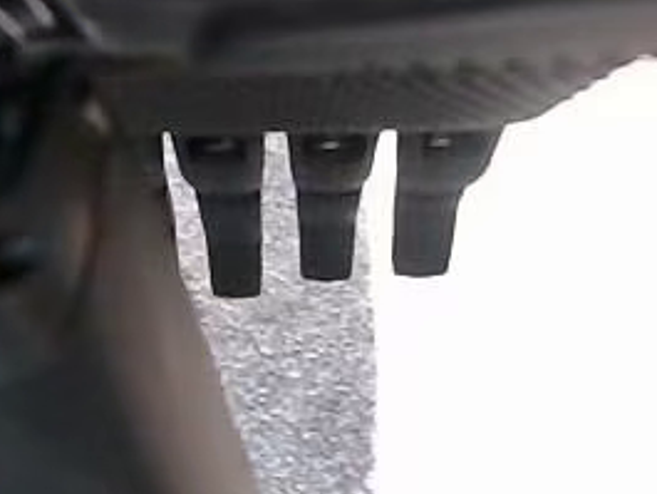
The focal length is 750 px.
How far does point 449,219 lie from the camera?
153mm

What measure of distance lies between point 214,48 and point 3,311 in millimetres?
23

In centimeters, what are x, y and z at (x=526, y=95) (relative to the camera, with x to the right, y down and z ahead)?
(1.8, -1.3, 7.1)

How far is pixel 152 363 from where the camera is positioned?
60mm

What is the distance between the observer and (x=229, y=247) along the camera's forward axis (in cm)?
15.0

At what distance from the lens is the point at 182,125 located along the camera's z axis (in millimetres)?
68

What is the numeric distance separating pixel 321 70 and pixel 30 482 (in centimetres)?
3.9

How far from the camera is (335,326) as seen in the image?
0.524 m

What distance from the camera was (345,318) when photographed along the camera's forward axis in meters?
0.526

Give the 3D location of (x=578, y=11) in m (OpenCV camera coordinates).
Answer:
(0.016, -0.015, 0.054)

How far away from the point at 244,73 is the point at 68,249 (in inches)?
0.78

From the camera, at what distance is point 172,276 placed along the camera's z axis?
0.068m

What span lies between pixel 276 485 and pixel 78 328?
0.452 meters

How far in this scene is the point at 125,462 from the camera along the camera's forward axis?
0.188ft

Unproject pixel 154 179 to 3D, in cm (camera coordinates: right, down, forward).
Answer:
(-1.7, -0.6, 7.2)

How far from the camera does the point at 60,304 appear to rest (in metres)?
0.050

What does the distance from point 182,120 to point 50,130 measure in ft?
0.057
